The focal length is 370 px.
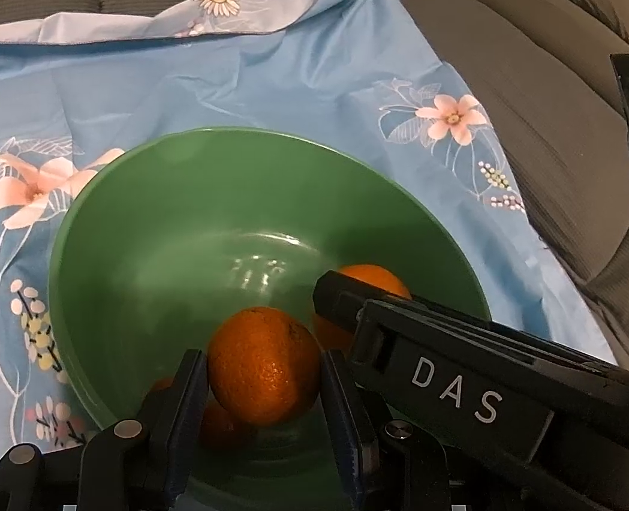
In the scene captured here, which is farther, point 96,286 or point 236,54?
point 236,54

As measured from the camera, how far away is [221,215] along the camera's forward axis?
0.23 meters

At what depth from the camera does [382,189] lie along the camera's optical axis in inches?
9.03

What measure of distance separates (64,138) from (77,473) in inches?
10.96

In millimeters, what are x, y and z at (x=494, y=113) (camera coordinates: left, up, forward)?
(-322, 246, 559)

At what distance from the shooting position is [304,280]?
9.67 inches

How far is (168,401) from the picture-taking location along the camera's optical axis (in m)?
0.08

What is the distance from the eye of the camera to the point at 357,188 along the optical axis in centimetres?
23.5

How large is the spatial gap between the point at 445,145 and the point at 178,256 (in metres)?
0.45

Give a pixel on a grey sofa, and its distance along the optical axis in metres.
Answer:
(539, 52), 0.595 metres

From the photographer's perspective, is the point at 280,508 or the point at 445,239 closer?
the point at 280,508

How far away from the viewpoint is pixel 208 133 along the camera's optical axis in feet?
0.64

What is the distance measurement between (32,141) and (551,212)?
720 mm

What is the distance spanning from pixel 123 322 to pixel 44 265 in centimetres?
5.3

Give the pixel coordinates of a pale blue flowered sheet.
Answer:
(149, 93)

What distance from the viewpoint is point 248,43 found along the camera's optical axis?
17.66 inches

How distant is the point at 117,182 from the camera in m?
0.15

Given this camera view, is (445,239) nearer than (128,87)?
Yes

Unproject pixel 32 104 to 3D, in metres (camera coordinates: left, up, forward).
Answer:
(0.276, 0.156, 0.267)
